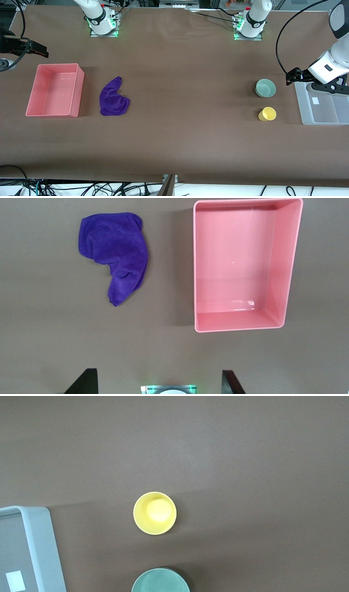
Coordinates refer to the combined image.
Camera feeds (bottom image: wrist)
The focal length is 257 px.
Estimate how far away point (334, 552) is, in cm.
52.8
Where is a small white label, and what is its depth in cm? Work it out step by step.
Position in the image: (15, 581)
Edges: (13, 571), (18, 591)
Apparent size = √((18 − 13)² + (591 − 571)²) = 21 px
Actual size ≈ 4.6 cm
Depth = focal length × actual size / apparent size = 257 × 4.6 / 21 = 56.3 cm
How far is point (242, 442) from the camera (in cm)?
51.2
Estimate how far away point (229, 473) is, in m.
0.521
